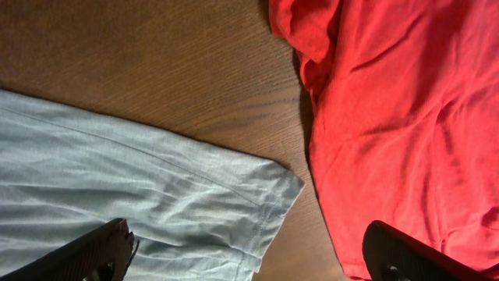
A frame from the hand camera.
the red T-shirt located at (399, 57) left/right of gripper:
right
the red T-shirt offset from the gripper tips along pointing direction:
5.8 in
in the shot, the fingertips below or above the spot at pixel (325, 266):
above
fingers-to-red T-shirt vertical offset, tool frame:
up: 1.9 in
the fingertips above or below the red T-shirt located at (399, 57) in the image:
below
